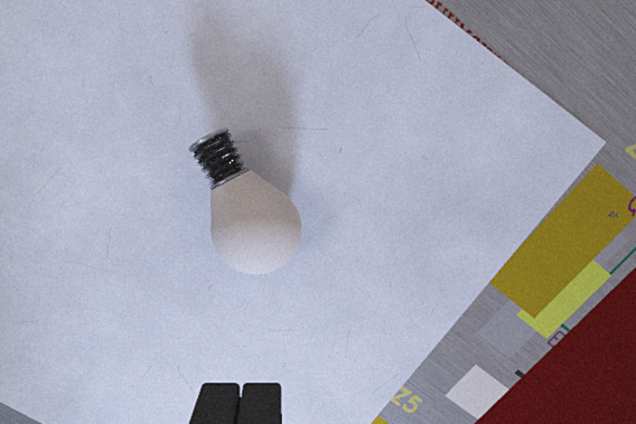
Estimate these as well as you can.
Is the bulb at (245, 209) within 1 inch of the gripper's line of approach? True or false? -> False.
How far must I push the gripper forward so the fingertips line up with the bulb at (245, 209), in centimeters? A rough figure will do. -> Around 11 centimeters.
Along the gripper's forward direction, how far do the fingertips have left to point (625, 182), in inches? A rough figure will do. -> Around 6 inches.
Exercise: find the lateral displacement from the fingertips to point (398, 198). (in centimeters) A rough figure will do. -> Right: 9 centimeters.
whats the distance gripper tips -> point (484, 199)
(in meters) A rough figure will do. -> Around 0.21 meters.
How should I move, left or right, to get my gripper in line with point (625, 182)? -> Right.
